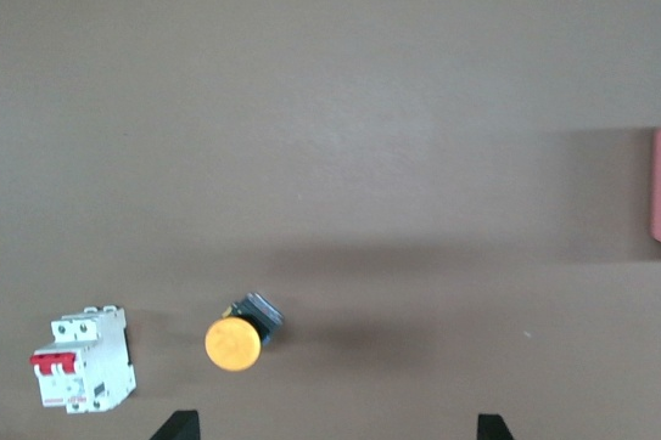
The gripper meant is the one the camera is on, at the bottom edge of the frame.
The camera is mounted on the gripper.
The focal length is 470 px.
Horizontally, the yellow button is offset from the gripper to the left.
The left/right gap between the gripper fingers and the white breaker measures 21 centimeters to the left.
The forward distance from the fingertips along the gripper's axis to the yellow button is 17 centimeters.
